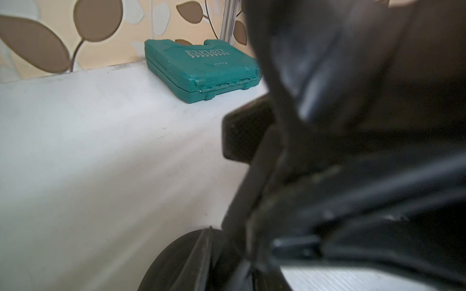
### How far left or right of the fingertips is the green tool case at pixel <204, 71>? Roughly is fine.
Left by 5 cm

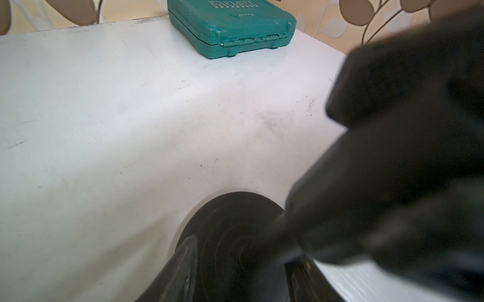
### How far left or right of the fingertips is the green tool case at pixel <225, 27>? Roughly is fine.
Left by 3 cm

